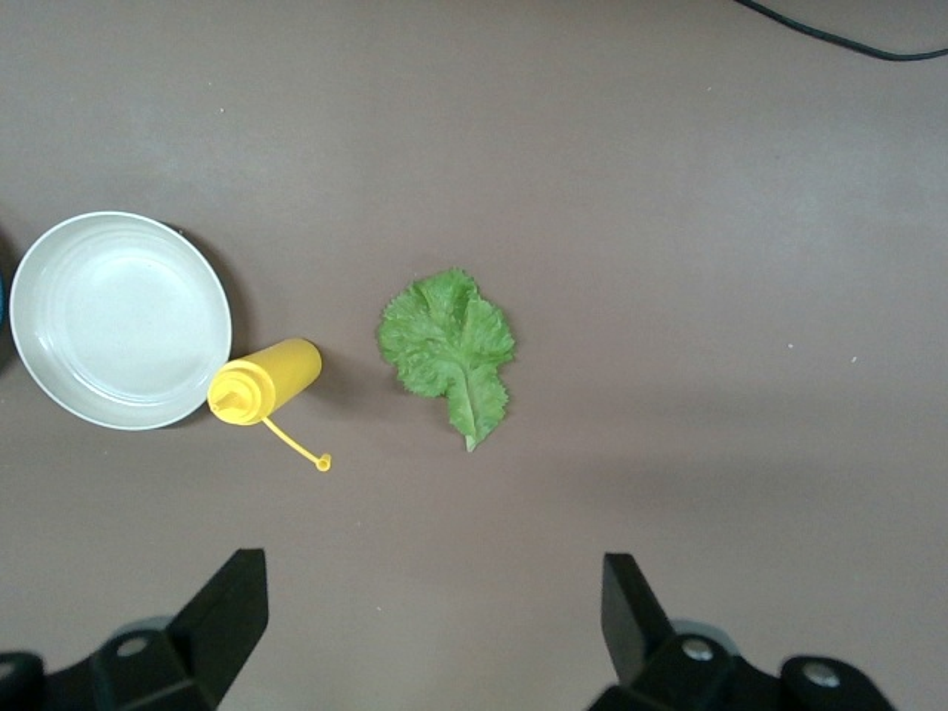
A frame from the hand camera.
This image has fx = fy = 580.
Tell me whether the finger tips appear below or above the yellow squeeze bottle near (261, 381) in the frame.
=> Below
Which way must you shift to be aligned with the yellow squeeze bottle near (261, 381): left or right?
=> Left
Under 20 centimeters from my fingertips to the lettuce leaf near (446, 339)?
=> No
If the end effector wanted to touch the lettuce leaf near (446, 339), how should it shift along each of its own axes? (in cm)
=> Left 1.4 centimeters, then up 3.4 centimeters, then forward 37.0 centimeters
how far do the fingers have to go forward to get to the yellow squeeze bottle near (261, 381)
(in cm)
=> About 24.5 centimeters
